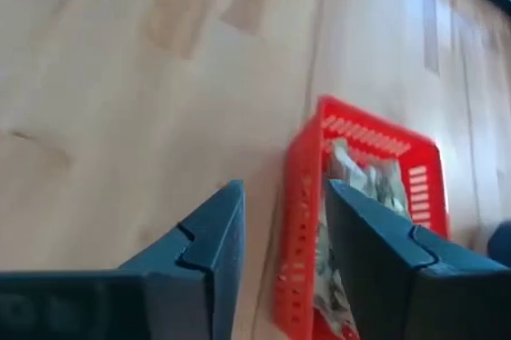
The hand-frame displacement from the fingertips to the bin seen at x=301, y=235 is 0.01 m to the right, 0.07 m down and 0.08 m forward.
